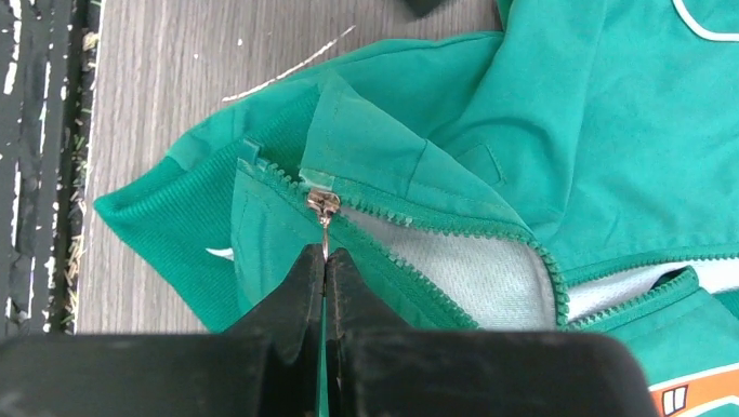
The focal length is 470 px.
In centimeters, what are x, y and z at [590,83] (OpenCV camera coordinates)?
(10.8, -6.2, 23.8)

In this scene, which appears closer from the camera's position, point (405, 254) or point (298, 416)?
point (298, 416)

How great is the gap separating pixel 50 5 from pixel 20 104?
50 millimetres

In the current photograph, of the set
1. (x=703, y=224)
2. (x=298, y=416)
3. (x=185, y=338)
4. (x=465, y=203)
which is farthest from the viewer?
(x=703, y=224)

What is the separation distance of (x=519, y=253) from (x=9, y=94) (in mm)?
234

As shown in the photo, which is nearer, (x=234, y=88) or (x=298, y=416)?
(x=298, y=416)

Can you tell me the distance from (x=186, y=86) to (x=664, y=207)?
24.6 cm

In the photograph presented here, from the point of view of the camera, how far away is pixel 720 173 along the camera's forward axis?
0.246m

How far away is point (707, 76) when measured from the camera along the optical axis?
249mm

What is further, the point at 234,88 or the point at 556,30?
the point at 234,88

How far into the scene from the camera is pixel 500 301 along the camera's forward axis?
15.8 cm

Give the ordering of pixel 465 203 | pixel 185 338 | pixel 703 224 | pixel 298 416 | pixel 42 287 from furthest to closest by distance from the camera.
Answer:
1. pixel 703 224
2. pixel 42 287
3. pixel 465 203
4. pixel 298 416
5. pixel 185 338

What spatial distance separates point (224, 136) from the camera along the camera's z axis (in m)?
0.204

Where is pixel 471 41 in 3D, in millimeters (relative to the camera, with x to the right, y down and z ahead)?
(48, -80, 225)

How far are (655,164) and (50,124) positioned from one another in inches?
11.60

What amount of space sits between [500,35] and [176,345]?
0.750 ft

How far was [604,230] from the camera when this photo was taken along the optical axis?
241 mm

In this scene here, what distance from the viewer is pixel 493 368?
0.034 m

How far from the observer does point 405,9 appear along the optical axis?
9.95 inches

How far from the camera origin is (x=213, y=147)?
20.4cm

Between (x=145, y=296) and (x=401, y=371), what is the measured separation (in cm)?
22.2

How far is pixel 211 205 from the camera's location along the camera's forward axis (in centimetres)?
19.9

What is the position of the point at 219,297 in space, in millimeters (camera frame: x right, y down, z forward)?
(-73, 43, 221)
